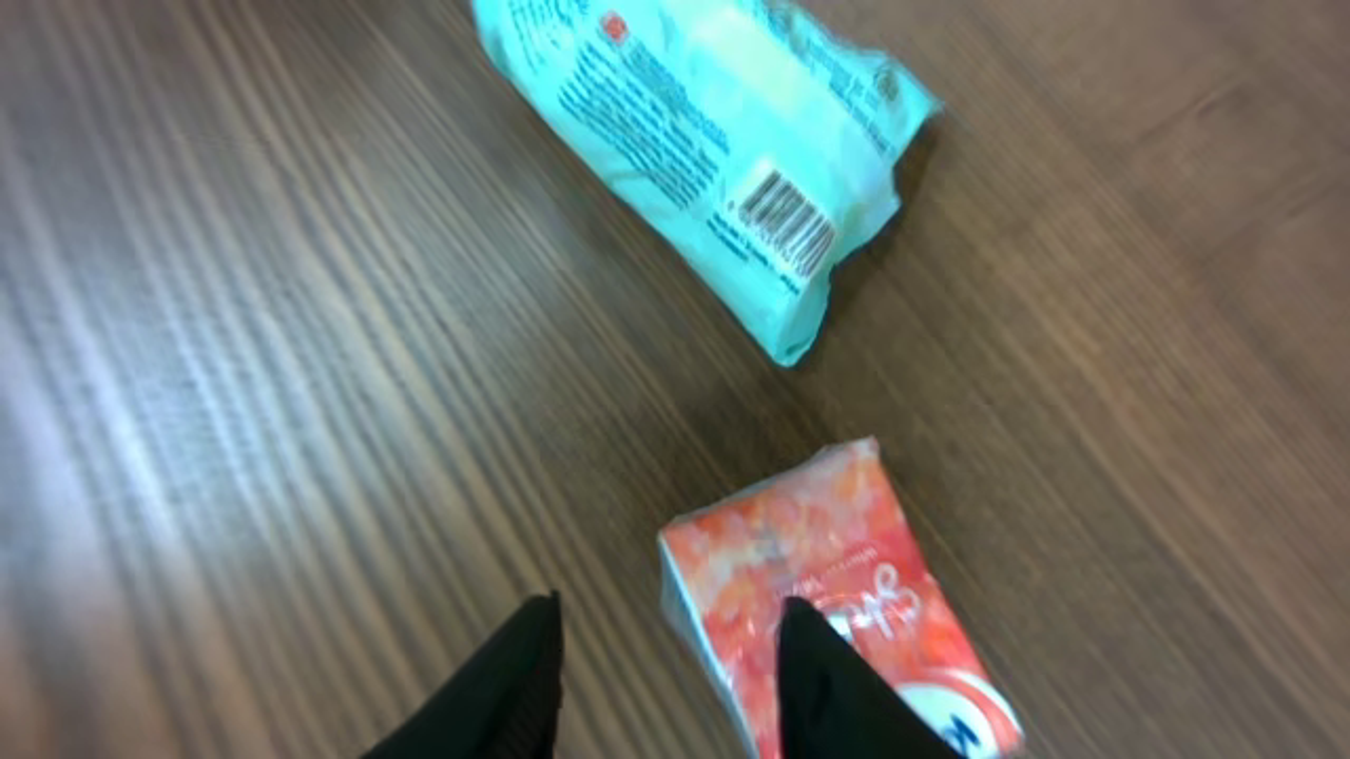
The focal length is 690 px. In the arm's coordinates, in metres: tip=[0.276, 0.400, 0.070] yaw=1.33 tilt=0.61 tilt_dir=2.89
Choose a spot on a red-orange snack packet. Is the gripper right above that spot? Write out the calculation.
Red-orange snack packet: at (808, 536)
Spot straight below the gripper: (668, 587)
Error right in the picture ≈ 0.029 m
Error up in the picture ≈ 0.010 m
Picture right, in the arm's axes = (cos(yaw), sin(yaw)) = (cos(1.33), sin(1.33)) = (0.238, 0.971)
Picture up, in the arm's axes = (-sin(yaw), cos(yaw)) = (-0.971, 0.238)
Move = error right × picture right + error up × picture up = 0.029 × (0.238, 0.971) + 0.010 × (-0.971, 0.238) = (-0.003, 0.031) m
New position = tip + move = (0.276, 0.400) + (-0.003, 0.031) = (0.273, 0.431) m
Length of the move = √((-0.003)² + 0.031²) = 0.031 m
Lined up (within 0.02 m)? 0.031 ≥ 0.02, so no
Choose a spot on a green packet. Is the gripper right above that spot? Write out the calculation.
Green packet: at (743, 123)
Spot straight below the gripper: (668, 587)
Error right in the picture ≈ 0.017 m
Error up in the picture ≈ 0.102 m
Picture right, in the arm's axes = (cos(yaw), sin(yaw)) = (cos(1.33), sin(1.33)) = (0.238, 0.971)
Picture up, in the arm's axes = (-sin(yaw), cos(yaw)) = (-0.971, 0.238)
Move = error right × picture right + error up × picture up = 0.017 × (0.238, 0.971) + 0.102 × (-0.971, 0.238) = (-0.095, 0.041) m
New position = tip + move = (0.276, 0.400) + (-0.095, 0.041) = (0.181, 0.441) m
Length of the move = √((-0.095)² + 0.041²) = 0.103 m
Lined up (within 0.02 m)? 0.103 ≥ 0.02, so no
